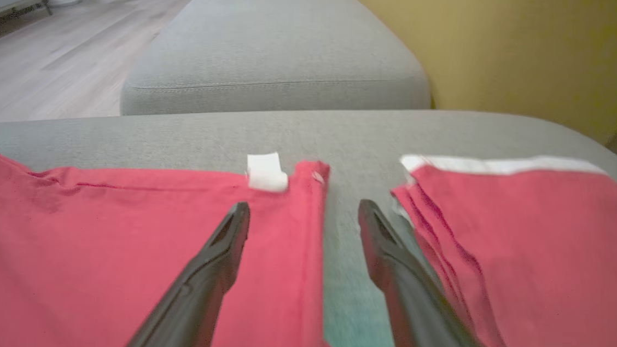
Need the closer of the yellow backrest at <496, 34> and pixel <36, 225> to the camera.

Pixel <36, 225> is closest.

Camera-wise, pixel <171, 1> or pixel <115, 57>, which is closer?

The closer one is pixel <115, 57>.

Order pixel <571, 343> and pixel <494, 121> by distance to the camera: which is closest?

Pixel <571, 343> is closer.

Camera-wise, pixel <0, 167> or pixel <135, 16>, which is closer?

Pixel <0, 167> sits closer.

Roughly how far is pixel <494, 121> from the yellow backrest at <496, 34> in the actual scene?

Around 6.2 inches, point to point.

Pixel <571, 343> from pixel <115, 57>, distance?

I'd say 71.6 inches.

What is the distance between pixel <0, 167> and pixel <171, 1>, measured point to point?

About 108.9 inches apart.

